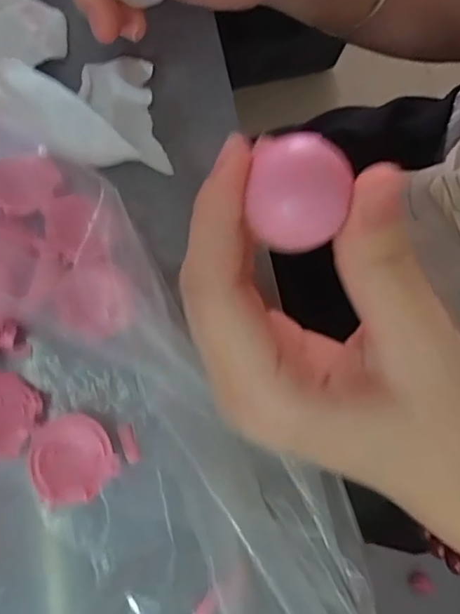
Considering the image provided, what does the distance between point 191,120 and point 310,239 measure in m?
0.120

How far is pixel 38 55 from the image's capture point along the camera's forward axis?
0.703 feet

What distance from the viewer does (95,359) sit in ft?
0.672

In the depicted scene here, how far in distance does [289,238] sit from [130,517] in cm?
12.0

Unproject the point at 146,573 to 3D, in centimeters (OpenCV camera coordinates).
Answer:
(-3.1, 9.1, 19.5)

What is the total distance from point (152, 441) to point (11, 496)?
0.057m

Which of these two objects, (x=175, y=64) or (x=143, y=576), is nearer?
(x=143, y=576)

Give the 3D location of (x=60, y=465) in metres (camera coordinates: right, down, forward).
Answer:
(-0.061, 0.055, 0.189)

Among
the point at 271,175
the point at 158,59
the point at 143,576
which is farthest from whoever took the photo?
the point at 158,59

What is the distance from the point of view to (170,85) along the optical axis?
236mm

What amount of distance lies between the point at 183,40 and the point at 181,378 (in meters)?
0.154

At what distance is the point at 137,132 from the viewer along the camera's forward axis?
22.3 centimetres

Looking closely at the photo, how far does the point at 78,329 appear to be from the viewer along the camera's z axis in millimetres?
202

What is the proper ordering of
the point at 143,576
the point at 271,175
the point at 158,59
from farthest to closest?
the point at 158,59
the point at 143,576
the point at 271,175

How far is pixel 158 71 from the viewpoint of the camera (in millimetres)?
235

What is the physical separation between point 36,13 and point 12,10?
1.1cm

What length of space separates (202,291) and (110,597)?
116mm

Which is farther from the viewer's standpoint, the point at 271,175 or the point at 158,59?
the point at 158,59

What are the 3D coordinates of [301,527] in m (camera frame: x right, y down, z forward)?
(0.023, 0.079, 0.214)

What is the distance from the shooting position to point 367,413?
0.159 m

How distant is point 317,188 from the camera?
14.2 centimetres

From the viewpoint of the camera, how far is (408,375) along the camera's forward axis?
162 mm
